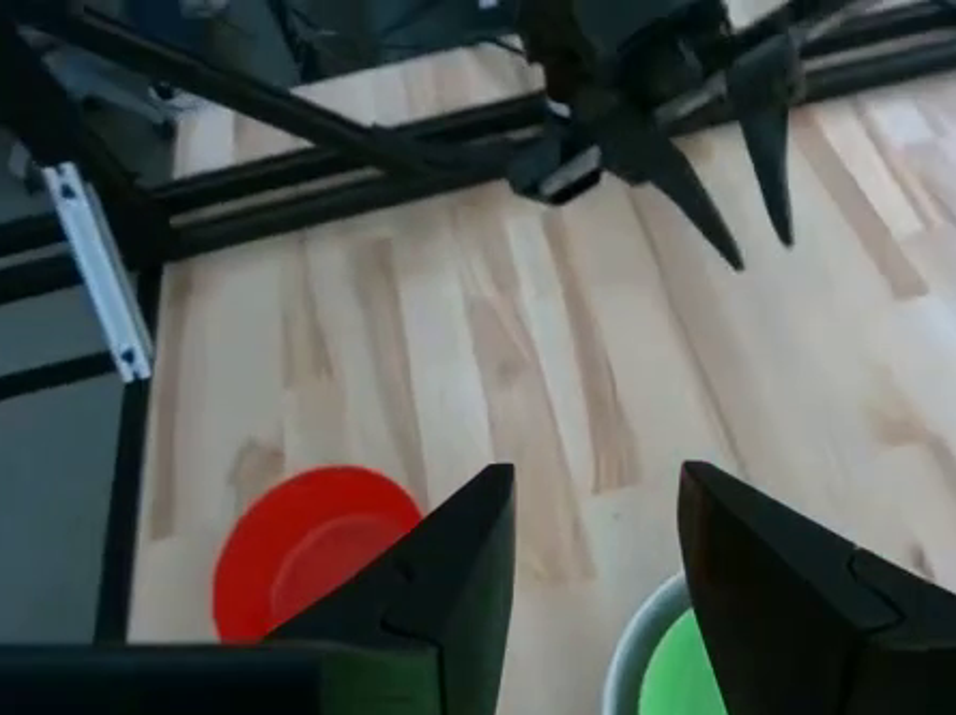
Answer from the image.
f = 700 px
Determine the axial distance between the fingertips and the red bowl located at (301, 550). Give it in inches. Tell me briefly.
Something like 10.2 inches.
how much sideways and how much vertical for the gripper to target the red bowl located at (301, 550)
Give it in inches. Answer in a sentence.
Move 6.2 inches left and 7.2 inches down.
